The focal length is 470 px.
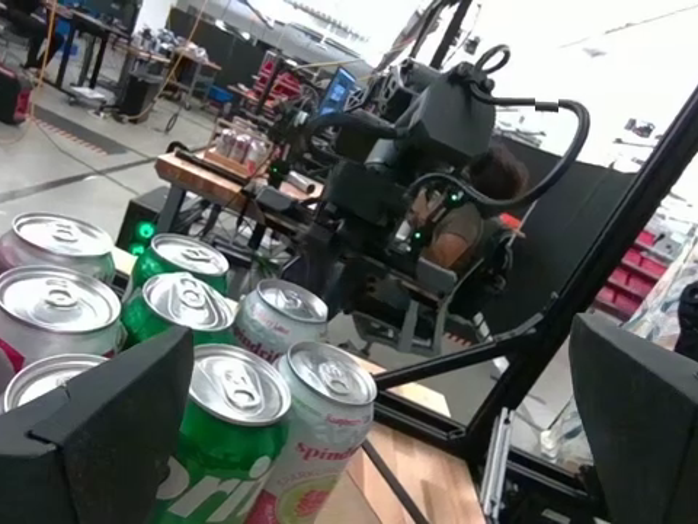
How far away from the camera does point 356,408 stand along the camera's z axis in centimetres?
25.2

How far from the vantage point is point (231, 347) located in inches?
9.23

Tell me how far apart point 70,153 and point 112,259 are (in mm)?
4204

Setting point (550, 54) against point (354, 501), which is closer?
point (354, 501)

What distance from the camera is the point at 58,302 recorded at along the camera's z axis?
203 millimetres

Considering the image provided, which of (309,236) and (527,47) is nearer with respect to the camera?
(309,236)

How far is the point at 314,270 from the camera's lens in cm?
39.3

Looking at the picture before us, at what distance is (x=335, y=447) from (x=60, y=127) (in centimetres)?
503.4

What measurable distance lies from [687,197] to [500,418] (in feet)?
15.053

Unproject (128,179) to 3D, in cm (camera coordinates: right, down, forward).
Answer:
(-187.1, -69.8, 384.1)

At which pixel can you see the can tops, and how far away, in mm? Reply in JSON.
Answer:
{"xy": [55, 297], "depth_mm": 205}

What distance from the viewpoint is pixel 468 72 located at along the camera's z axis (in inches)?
14.43

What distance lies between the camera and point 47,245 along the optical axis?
9.54 inches

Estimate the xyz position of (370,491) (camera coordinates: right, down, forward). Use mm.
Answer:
(26, 294, 604)

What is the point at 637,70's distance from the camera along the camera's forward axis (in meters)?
4.524

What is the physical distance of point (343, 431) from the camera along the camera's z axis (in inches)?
9.73

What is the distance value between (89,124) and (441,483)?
5.277 metres

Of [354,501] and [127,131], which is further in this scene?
[127,131]
